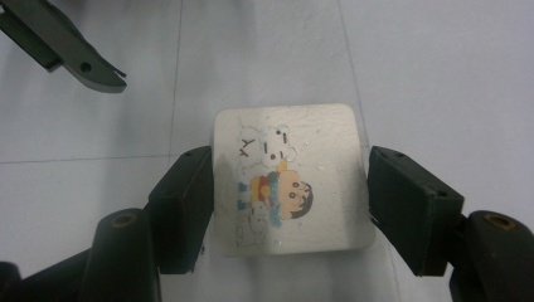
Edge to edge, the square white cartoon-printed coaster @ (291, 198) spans 4.8 centimetres.
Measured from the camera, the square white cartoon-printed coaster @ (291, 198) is 8.6 centimetres away.
